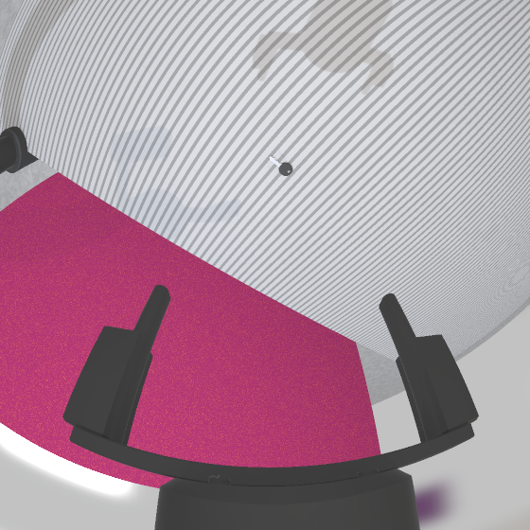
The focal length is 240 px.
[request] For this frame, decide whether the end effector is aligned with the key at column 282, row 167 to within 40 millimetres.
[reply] yes
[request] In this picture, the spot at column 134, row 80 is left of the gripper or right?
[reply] left
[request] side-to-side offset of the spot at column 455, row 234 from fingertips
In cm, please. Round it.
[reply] right by 36
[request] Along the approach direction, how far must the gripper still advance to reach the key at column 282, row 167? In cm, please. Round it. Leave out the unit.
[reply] 23
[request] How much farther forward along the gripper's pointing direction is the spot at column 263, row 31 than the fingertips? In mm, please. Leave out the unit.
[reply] 226
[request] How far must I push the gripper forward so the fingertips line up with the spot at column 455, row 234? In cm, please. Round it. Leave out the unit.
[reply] 25
